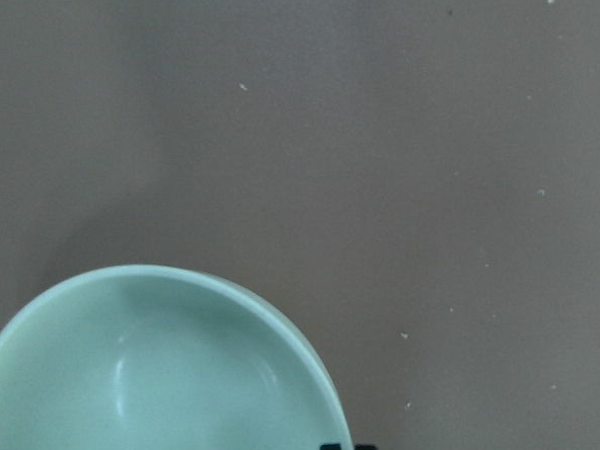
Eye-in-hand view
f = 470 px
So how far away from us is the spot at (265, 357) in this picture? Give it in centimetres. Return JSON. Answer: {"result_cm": 20}
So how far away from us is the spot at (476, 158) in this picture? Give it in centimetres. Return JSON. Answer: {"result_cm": 20}
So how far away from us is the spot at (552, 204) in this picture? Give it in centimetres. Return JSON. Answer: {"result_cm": 20}
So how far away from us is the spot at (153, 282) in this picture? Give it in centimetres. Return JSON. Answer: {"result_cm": 19}
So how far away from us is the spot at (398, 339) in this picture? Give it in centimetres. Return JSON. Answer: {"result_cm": 20}
